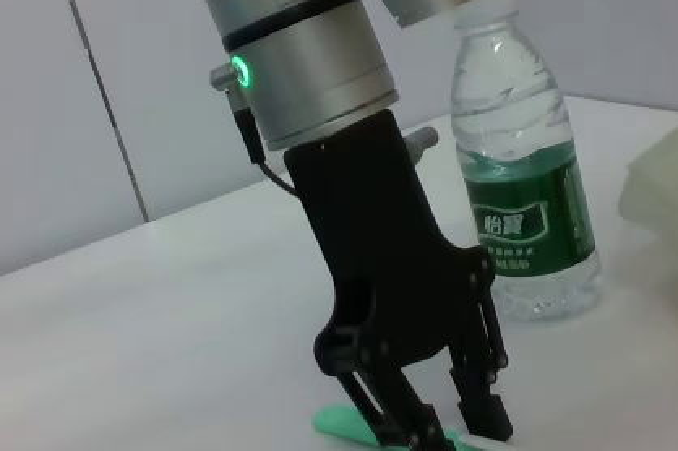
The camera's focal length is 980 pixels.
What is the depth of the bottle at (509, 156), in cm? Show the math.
Physical size ~ 5.7 cm
Edges: (462, 167), (573, 143)
Apparent size = sqrt((573 - 462)**2 + (167 - 143)**2) = 114 px
Depth = focal length * physical size / apparent size = 980 * 5.7 / 114 = 49.0 cm
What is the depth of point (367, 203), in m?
0.37
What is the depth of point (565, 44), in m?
0.94
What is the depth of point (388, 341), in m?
0.37
